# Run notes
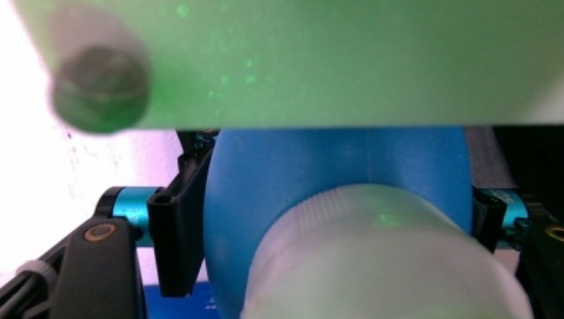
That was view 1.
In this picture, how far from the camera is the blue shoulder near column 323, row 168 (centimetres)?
around 7.6 centimetres
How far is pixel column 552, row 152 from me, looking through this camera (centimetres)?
around 30.2 centimetres
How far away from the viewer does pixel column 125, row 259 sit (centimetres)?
around 7.2 centimetres
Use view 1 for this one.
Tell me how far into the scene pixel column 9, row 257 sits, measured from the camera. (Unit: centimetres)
around 29.5 centimetres
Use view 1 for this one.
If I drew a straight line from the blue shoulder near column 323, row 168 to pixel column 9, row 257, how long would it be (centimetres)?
around 35.5 centimetres
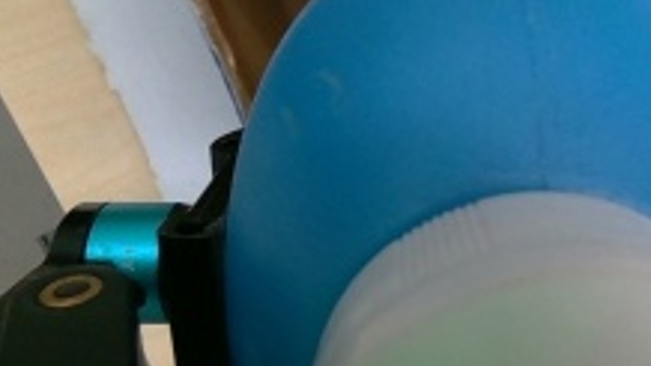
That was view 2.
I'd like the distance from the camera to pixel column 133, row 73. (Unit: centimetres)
around 44.4 centimetres
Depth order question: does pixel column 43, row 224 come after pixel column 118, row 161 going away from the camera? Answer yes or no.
yes
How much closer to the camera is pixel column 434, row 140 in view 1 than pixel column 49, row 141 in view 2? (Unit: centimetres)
39.1 centimetres
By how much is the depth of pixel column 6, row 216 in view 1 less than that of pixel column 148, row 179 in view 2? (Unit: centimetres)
18.7 centimetres
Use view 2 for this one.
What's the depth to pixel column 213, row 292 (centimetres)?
around 10.1 centimetres
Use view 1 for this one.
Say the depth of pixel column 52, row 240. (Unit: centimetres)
around 29.1 centimetres
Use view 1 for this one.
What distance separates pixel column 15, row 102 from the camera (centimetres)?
around 25.7 centimetres
